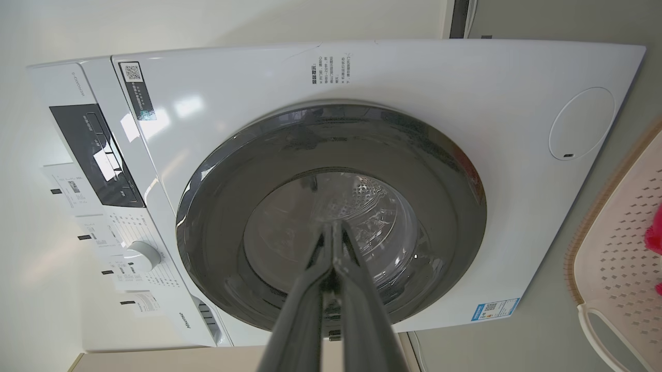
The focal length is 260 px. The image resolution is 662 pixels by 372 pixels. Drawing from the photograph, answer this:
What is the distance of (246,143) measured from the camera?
0.264 metres

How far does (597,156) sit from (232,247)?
0.537 metres

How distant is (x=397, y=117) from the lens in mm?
254

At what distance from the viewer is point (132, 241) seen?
397 mm

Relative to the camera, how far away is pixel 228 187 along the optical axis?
0.308 metres

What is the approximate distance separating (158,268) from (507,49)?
588 millimetres

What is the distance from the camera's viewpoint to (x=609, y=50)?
26.6 cm

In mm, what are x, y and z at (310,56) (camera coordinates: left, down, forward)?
(21, -137, 262)

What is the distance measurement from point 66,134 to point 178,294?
1.042 feet

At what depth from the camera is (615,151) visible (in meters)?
0.328

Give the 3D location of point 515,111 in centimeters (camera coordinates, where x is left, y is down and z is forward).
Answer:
(-22.3, -9.1, 30.0)

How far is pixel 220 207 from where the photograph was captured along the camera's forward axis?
327 millimetres

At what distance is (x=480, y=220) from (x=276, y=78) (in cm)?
31.1

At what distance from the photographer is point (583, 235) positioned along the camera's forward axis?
0.291m

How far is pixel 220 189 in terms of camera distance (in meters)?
0.307

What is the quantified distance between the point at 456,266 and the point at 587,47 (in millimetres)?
321

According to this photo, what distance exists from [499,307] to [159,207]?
0.660 meters

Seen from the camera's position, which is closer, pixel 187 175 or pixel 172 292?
pixel 187 175

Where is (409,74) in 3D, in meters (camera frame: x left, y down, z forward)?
(-0.086, -0.123, 0.274)
